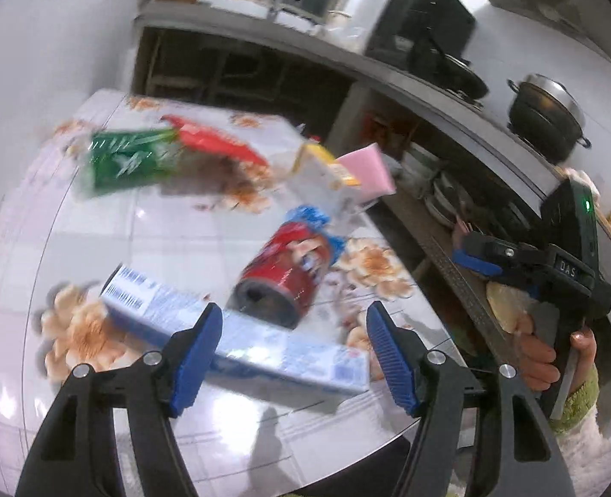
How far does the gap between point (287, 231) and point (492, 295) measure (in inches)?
28.21

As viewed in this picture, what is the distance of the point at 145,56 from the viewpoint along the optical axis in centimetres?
82.9

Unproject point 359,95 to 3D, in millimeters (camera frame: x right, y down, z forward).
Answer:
(242, -656, 989)

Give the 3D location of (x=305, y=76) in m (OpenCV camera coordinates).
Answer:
(0.009, -0.978, 1.273)

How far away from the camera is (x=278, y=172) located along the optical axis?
0.449 metres

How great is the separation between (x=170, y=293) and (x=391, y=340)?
14.3 cm

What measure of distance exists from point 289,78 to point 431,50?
79.6cm

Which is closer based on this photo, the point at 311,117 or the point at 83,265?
the point at 83,265

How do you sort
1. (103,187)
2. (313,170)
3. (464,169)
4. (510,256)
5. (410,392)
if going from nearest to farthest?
(410,392), (510,256), (103,187), (313,170), (464,169)

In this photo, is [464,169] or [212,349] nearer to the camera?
[212,349]

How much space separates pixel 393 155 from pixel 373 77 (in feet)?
1.355

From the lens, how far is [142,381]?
0.203 ft

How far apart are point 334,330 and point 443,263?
2.094ft

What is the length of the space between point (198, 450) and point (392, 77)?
1.053 m

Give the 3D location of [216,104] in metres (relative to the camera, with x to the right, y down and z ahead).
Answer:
(-0.481, -0.788, 1.234)

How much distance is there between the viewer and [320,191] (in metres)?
0.376

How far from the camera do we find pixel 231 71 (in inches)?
44.33

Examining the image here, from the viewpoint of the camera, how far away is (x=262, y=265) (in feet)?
0.657

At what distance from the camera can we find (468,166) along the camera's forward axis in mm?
994

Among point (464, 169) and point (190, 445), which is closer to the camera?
point (190, 445)

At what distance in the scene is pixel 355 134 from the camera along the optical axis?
108.7cm

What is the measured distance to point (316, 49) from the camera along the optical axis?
92.8cm

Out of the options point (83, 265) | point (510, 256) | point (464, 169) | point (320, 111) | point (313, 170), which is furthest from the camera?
point (320, 111)
